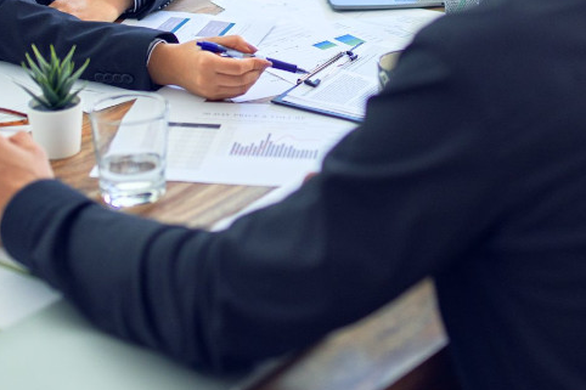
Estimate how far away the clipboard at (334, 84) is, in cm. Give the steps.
Opposite edges: (277, 104), (374, 47)
Physical span parallel to the image plane ≈ 14.8 cm
Span in pixels = √((374 - 277)² + (104 - 47)²) = 113 px
Focal length ≈ 1150 px
Distance = focal length · physical span / span in pixels = 1150 · 14.8 / 113 = 150.6 cm
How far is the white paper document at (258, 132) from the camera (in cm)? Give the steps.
Opposite edges: (166, 98), (353, 125)
Physical span parallel to the image plane ≈ 22.4 cm
Span in pixels = √((353 - 166)² + (125 - 98)²) = 189 px
Distance = focal length · physical span / span in pixels = 1150 · 22.4 / 189 = 136.3 cm
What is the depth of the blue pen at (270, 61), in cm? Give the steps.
Opposite edges: (196, 43), (306, 73)
Physical span parallel to the image plane ≈ 15.3 cm
Span in pixels = √((306 - 196)² + (73 - 43)²) = 114 px
Distance = focal length · physical span / span in pixels = 1150 · 15.3 / 114 = 154.3 cm
